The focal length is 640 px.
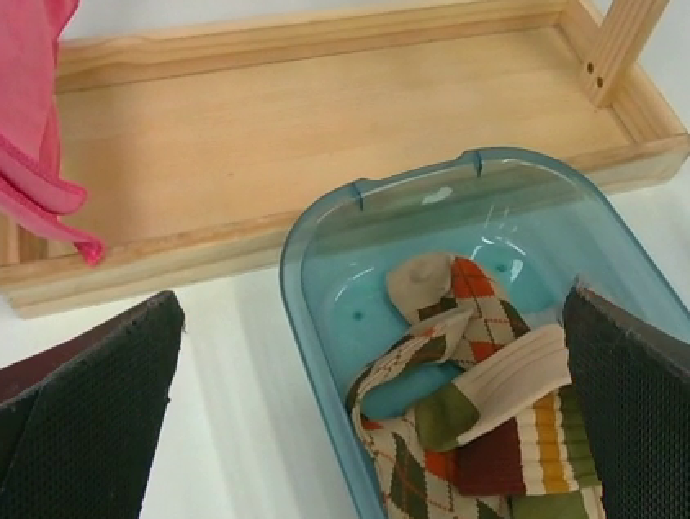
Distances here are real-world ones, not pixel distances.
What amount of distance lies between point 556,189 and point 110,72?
40.7 cm

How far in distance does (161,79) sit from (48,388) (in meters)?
0.561

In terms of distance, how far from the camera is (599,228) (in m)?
0.466

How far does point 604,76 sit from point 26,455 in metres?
0.625

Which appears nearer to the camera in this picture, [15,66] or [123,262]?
[15,66]

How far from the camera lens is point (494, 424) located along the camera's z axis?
1.289 ft

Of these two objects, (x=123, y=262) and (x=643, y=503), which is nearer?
(x=643, y=503)

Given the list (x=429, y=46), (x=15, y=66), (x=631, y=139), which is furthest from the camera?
(x=429, y=46)

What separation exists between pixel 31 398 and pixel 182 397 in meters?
0.389

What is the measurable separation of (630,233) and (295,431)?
0.276 meters

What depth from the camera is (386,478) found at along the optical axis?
1.251ft

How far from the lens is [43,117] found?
1.502 feet

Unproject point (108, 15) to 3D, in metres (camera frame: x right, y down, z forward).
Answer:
(-0.243, -0.251, 0.655)

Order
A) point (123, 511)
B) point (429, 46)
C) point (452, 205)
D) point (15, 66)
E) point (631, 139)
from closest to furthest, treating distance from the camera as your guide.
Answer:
point (123, 511), point (15, 66), point (452, 205), point (631, 139), point (429, 46)

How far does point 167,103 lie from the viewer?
59.0 centimetres

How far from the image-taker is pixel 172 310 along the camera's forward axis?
14.0cm

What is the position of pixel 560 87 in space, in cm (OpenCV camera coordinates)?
(21.9, -17.5, 63.3)

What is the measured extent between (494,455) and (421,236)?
0.639 ft

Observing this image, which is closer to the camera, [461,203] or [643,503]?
[643,503]

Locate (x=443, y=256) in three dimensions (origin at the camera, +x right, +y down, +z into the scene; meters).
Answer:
(0.077, -0.003, 0.494)

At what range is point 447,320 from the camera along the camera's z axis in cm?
43.4

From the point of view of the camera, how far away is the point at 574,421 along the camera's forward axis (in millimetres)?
413

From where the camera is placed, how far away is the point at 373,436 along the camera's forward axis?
38.6 centimetres
